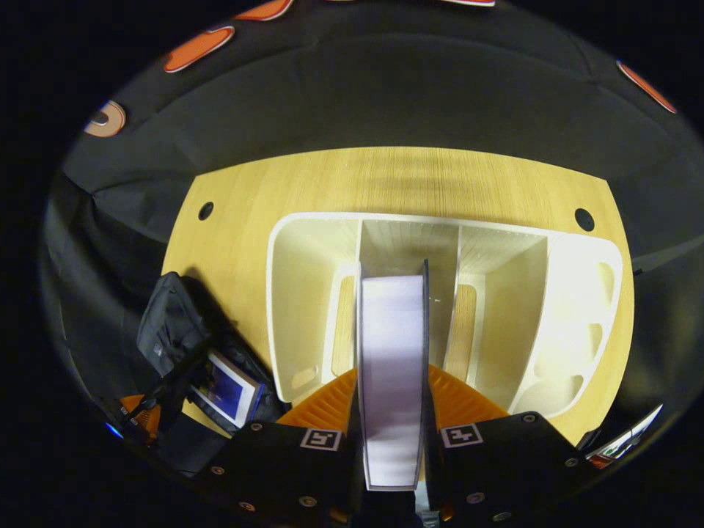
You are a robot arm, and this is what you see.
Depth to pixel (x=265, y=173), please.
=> Pixel (x=265, y=173) sits 478 mm from the camera.
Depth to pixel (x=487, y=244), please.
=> Pixel (x=487, y=244) sits 201 mm from the camera.
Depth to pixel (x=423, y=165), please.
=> Pixel (x=423, y=165) sits 382 mm from the camera.
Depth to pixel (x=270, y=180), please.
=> Pixel (x=270, y=180) sits 469 mm from the camera.
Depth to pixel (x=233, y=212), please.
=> Pixel (x=233, y=212) sits 478 mm from the camera.
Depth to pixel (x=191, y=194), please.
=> Pixel (x=191, y=194) sits 559 mm from the camera.
